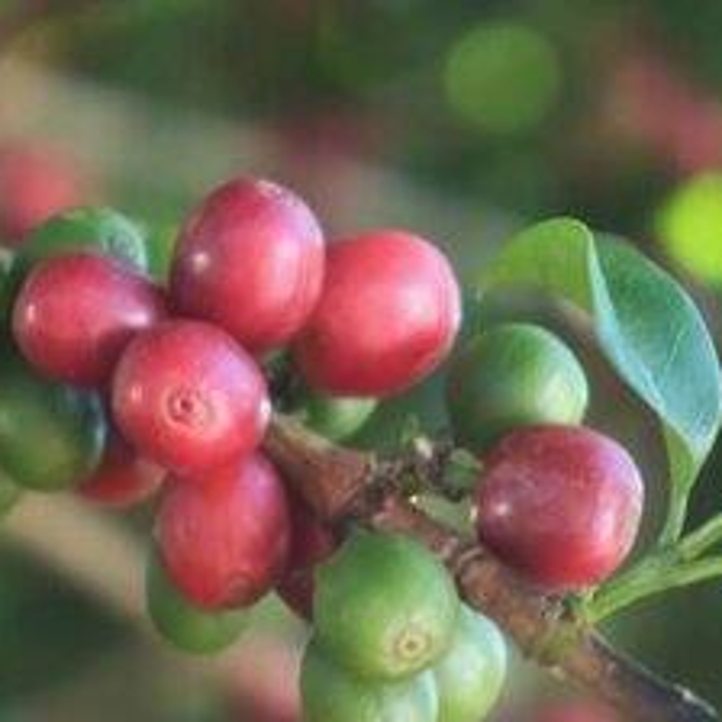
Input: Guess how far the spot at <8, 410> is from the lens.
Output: 37.1 centimeters.
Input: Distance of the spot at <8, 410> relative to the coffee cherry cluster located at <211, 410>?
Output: 3.0 centimeters.
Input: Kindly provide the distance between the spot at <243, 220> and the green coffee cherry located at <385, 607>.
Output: 3.6 centimeters.
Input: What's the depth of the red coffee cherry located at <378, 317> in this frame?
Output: 36.1 centimeters.
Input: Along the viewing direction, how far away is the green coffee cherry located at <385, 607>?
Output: 34.2 centimeters.
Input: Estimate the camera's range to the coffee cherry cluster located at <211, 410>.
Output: 34.7 centimeters.
